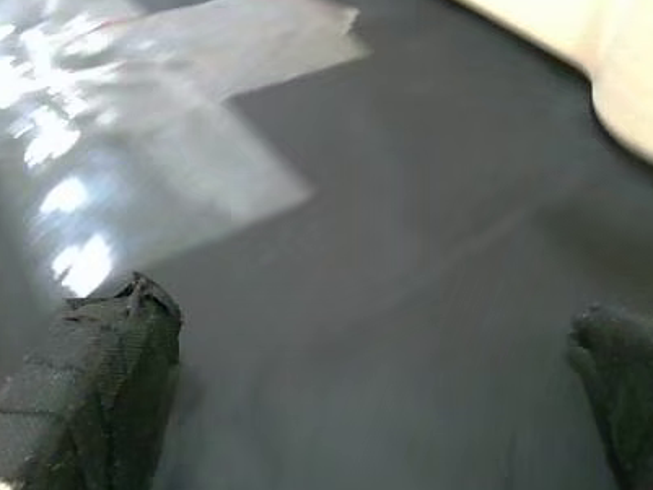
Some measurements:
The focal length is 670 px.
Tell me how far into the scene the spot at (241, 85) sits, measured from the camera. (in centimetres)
18.7 centimetres
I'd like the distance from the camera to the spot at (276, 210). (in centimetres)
14.9 centimetres
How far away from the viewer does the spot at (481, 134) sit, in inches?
6.9 inches
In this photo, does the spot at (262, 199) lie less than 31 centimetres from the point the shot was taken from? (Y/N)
Y
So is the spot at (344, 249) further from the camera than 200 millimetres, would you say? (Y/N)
N
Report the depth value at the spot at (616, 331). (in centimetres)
9.2 centimetres
